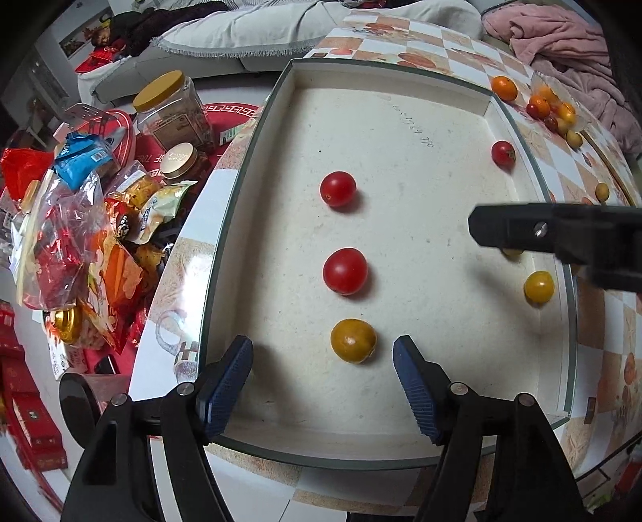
**Question:** For a two-finger grasp, how wide is the yellow-brown tomato located at [353, 341]? Roughly is fine. Don't use digits.
**Answer:** two centimetres

**Question:** distance from camera to the red tomato located at [503, 153]? Roughly is fine. Don't use digits.
**Answer:** fifteen centimetres

**Question:** Measure the straight-line distance from the shallow white tray located at [401, 128] to the red tomato located at [503, 153]. Roughly is fine. Don't use digits.
**Answer:** nine centimetres

